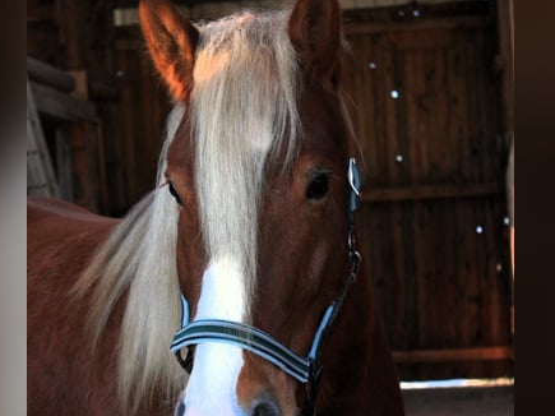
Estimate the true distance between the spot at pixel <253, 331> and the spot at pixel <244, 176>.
About 0.7 ft
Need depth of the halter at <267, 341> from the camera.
About 5.7 ft
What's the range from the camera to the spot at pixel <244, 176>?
About 5.8 ft
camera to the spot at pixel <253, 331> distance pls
About 5.7 ft
